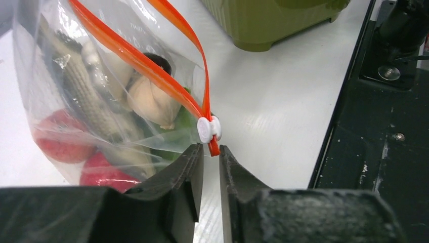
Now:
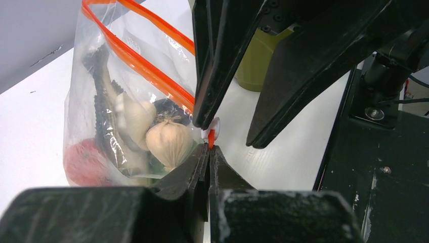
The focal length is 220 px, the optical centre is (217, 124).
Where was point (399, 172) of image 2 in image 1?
[414, 139]
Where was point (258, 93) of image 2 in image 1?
[258, 53]
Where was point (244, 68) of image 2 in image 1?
[239, 23]
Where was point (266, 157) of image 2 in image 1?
[266, 125]
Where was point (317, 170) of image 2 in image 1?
[323, 139]
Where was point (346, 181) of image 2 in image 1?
[354, 151]
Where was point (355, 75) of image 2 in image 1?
[367, 28]
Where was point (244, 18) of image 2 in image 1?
moved
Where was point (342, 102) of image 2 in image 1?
[352, 61]
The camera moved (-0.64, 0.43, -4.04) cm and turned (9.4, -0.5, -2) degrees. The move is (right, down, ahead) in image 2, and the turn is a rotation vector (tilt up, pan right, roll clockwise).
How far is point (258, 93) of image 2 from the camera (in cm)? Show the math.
Match in image 1: (258, 53)
Lens distortion: small
Without the rotation = (258, 53) rotated by (-9.4, 0.5, 2) degrees = (260, 93)
Parallax in x = 260 − 258 = 2 px, too small to triangulate
Depth ≈ 44.3 cm
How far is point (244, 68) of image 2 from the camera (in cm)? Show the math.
Match in image 1: (239, 23)
Lens distortion: small
Without the rotation = (239, 23) rotated by (-9.4, 0.5, 2) degrees = (242, 65)
Parallax in y = 65 − 68 = -3 px, too small to triangulate
Depth ≈ 39.6 cm
